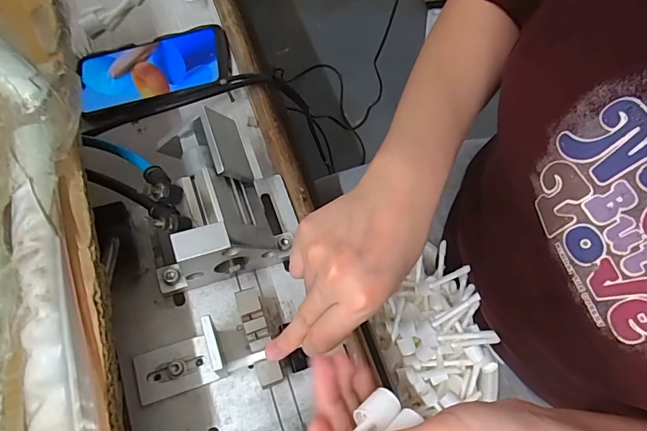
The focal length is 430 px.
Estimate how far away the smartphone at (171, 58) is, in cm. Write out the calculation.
Edge pixels: (81, 86), (229, 50)
Real span across the view ≈ 16.3 cm
Apparent span = √((229 − 81)² + (86 − 50)²) = 152 px
Distance = focal length × real span ÷ apparent span = 430 × 16.3 ÷ 152 = 46.1 cm
